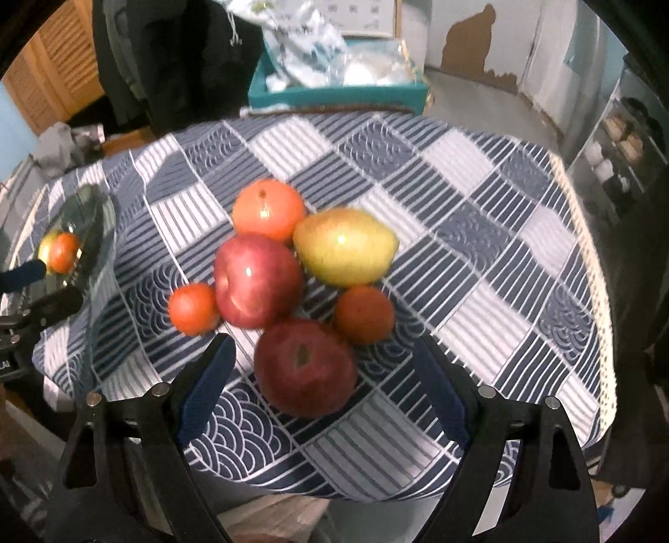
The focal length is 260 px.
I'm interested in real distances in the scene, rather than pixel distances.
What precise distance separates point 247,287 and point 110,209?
33.7 cm

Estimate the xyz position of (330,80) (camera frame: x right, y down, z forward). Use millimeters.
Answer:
(14, -384, 420)

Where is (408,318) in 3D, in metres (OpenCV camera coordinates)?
(0.073, 0.041, 0.210)

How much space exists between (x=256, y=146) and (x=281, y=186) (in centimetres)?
11.9

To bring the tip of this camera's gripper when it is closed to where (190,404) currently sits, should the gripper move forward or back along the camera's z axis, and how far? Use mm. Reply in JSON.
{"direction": "back", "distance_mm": 63}

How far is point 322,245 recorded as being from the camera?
0.596ft

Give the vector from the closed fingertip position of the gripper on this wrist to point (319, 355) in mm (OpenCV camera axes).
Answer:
(-4, 13, 15)

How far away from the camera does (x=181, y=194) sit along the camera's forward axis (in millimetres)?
268

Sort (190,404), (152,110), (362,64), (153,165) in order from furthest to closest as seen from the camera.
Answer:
(152,110) > (362,64) > (153,165) > (190,404)

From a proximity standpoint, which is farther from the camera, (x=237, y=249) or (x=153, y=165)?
(x=153, y=165)

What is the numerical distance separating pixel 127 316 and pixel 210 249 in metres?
0.117

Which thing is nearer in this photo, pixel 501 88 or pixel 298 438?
pixel 298 438

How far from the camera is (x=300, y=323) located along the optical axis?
16.1 cm

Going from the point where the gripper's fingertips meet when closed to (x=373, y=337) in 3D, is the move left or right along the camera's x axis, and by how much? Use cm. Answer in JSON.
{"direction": "right", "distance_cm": 3.4}

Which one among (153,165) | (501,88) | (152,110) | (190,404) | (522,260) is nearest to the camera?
(190,404)

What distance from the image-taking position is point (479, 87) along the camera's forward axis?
1.037m

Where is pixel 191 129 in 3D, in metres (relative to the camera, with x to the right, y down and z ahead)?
(-0.199, -0.212, 0.310)

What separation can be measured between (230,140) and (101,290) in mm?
247

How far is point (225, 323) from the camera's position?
8.33 inches

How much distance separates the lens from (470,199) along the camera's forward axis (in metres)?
0.253

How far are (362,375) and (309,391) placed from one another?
63 millimetres

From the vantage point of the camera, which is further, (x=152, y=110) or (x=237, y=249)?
(x=152, y=110)

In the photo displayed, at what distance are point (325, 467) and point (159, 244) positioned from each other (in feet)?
0.870

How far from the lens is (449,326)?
0.202m

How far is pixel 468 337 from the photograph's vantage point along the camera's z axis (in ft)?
0.639

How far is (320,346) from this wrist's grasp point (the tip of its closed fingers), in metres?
0.021

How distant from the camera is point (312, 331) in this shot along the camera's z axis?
15.5 cm
